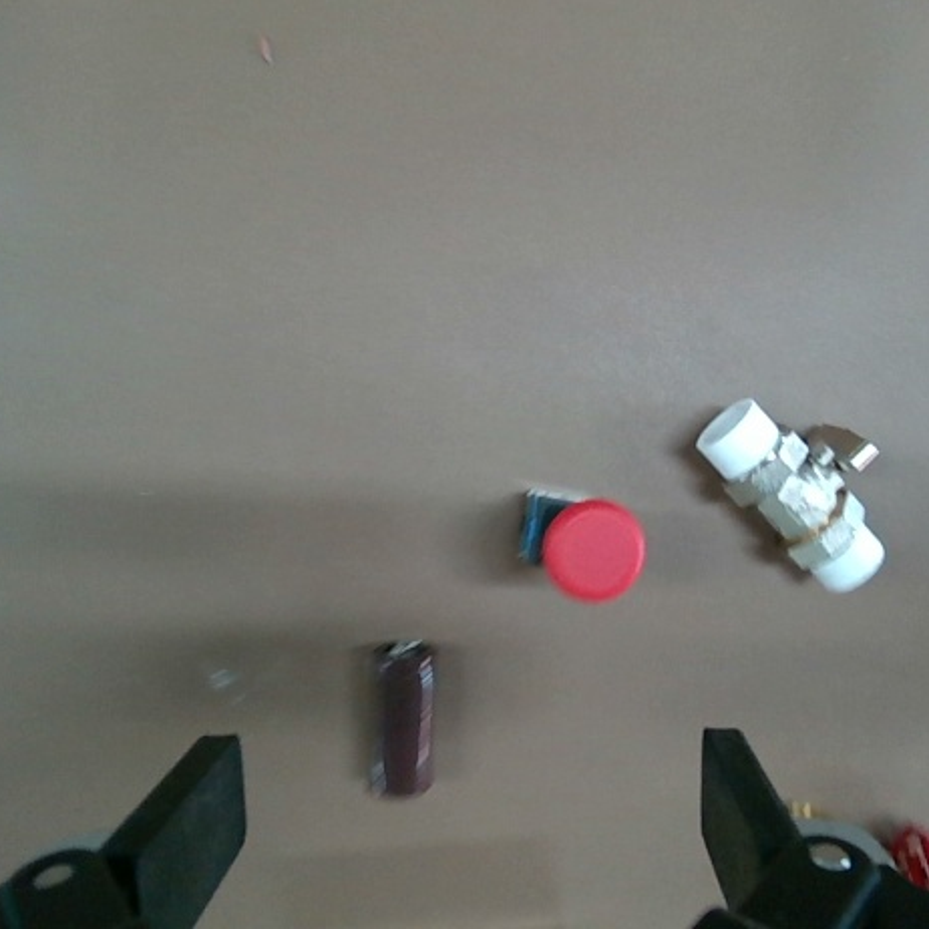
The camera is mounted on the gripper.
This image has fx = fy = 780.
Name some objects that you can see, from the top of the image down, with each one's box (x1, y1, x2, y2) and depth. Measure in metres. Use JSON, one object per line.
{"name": "white metal valve", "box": [698, 398, 885, 593], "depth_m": 0.343}
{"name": "red round button", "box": [543, 499, 645, 601], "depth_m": 0.287}
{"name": "dark brown cylinder", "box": [370, 639, 436, 796], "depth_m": 0.335}

